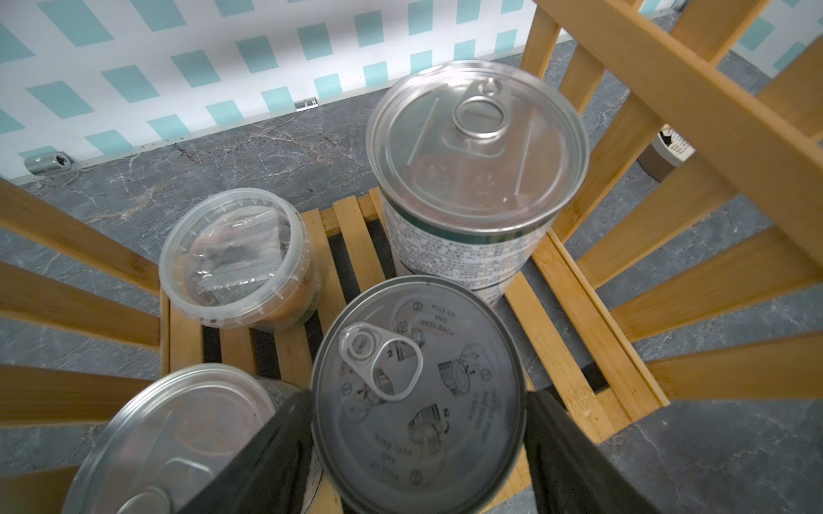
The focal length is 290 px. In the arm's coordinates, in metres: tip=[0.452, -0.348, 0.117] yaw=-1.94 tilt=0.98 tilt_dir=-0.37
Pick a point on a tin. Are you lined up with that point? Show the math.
Tin: at (418, 386)
Where the gripper would land if it went straight down: (416, 411)
Offset right in the image ≈ 0.000 m
Offset up in the image ≈ 0.008 m
Image right, in the arm's axes = (cos(yaw), sin(yaw)) = (cos(-1.94), sin(-1.94)) = (-0.361, -0.933)
Image up, in the arm's axes = (-sin(yaw), cos(yaw)) = (0.933, -0.361)
Move = offset right × image right + offset up × image up = 0.000 × (-0.361, -0.933) + 0.008 × (0.933, -0.361) = (0.007, -0.003) m
Target = tip + move = (0.452, -0.348) + (0.007, -0.003) = (0.459, -0.351) m
Distance to move = √(0.007² + (-0.003)²) = 0.008 m
Lined up (within 0.02 m)? 0.008 < 0.02, so yes
